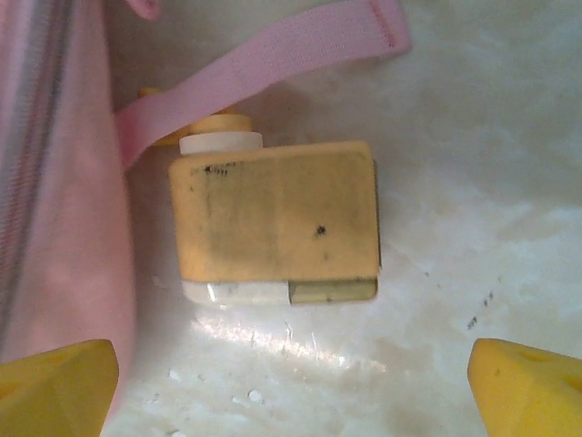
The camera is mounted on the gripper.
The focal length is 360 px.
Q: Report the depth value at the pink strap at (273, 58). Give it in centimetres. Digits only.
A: 16.8
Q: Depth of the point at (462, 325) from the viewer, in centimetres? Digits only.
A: 17.6
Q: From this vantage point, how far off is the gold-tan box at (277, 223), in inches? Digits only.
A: 5.3
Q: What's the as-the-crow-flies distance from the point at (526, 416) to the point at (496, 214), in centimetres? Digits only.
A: 11.3
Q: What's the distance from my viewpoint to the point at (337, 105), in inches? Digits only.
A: 6.6
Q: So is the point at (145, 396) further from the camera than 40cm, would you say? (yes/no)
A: no
